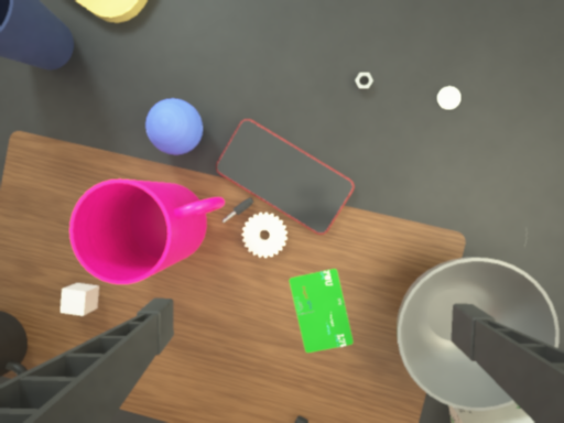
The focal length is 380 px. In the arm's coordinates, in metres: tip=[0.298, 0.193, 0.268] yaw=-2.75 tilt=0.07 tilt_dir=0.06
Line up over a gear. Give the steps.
Gear: pixel (256, 238)
Where the gripper would land: (312, 236)
Offset right in the picture ≈ -0.061 m
Offset up in the picture ≈ -0.003 m
Picture right, in the arm's axes = (cos(yaw), sin(yaw)) = (cos(-2.75), sin(-2.75)) = (-0.924, -0.382)
Picture up, in the arm's axes = (-sin(yaw), cos(yaw)) = (0.382, -0.924)
Move = offset right · picture right + offset up · picture up = -0.061 · (-0.924, -0.382) + (-0.003) · (0.382, -0.924) = (0.055, 0.026) m
Goal = tip + move = (0.298, 0.193) + (0.055, 0.026) = (0.353, 0.219) m
Length of the move = √(0.055² + 0.026²) = 0.061 m
Lined up to begin with (within 0.02 m)? 0.061 ≥ 0.02, so no
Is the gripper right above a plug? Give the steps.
Plug: pixel (239, 208)
Where the gripper would land: (312, 236)
Offset right in the picture ≈ -0.079 m
Offset up in the picture ≈ 0.029 m
Picture right, in the arm's axes = (cos(yaw), sin(yaw)) = (cos(-2.75), sin(-2.75)) = (-0.924, -0.382)
Picture up, in the arm's axes = (-sin(yaw), cos(yaw)) = (0.382, -0.924)
Move = offset right · picture right + offset up · picture up = -0.079 · (-0.924, -0.382) + 0.029 · (0.382, -0.924) = (0.084, 0.003) m
Goal = tip + move = (0.298, 0.193) + (0.084, 0.003) = (0.382, 0.196) m
Length of the move = √(0.084² + 0.003²) = 0.084 m
Lined up (within 0.02 m)? 0.084 ≥ 0.02, so no
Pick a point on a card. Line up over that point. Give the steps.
Card: pixel (321, 311)
Where the gripper would land: (312, 236)
Offset right in the picture ≈ 0.011 m
Offset up in the picture ≈ -0.083 m
Picture right, in the arm's axes = (cos(yaw), sin(yaw)) = (cos(-2.75), sin(-2.75)) = (-0.924, -0.382)
Picture up, in the arm's axes = (-sin(yaw), cos(yaw)) = (0.382, -0.924)
Move = offset right · picture right + offset up · picture up = 0.011 · (-0.924, -0.382) + (-0.083) · (0.382, -0.924) = (-0.042, 0.072) m
Goal = tip + move = (0.298, 0.193) + (-0.042, 0.072) = (0.256, 0.265) m
Length of the move = √((-0.042)² + 0.072²) = 0.083 m
Lined up to begin with (within 0.02 m)? 0.083 ≥ 0.02, so no
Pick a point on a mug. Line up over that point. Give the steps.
Mug: pixel (137, 228)
Where the gripper would land: (312, 236)
Offset right in the picture ≈ -0.197 m
Offset up in the picture ≈ 0.005 m
Picture right, in the arm's axes = (cos(yaw), sin(yaw)) = (cos(-2.75), sin(-2.75)) = (-0.924, -0.382)
Picture up, in the arm's axes = (-sin(yaw), cos(yaw)) = (0.382, -0.924)
Move = offset right · picture right + offset up · picture up = -0.197 · (-0.924, -0.382) + 0.005 · (0.382, -0.924) = (0.184, 0.071) m
Goal = tip + move = (0.298, 0.193) + (0.184, 0.071) = (0.482, 0.264) m
Length of the move = √(0.184² + 0.071²) = 0.197 m
Lined up to begin with (within 0.02 m)? 0.197 ≥ 0.02, so no
